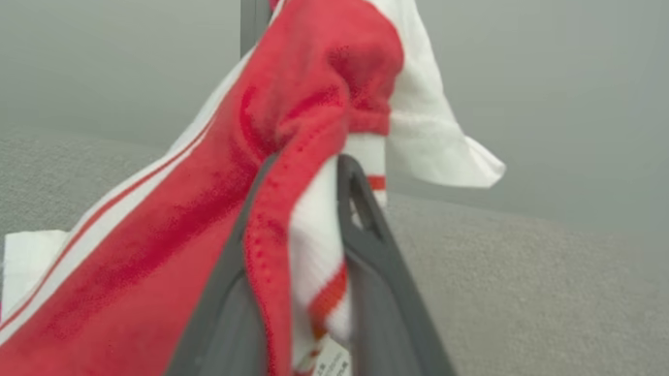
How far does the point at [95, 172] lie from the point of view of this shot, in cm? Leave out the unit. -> 33.9
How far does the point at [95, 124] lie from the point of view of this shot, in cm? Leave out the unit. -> 64.8
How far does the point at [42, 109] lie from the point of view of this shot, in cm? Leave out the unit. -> 64.7
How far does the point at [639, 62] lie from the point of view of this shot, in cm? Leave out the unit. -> 50.6
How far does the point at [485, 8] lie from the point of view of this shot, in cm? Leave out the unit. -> 49.2
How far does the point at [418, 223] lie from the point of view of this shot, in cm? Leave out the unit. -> 34.4
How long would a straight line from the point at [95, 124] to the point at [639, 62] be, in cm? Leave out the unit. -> 68.1
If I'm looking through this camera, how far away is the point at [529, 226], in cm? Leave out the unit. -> 36.2
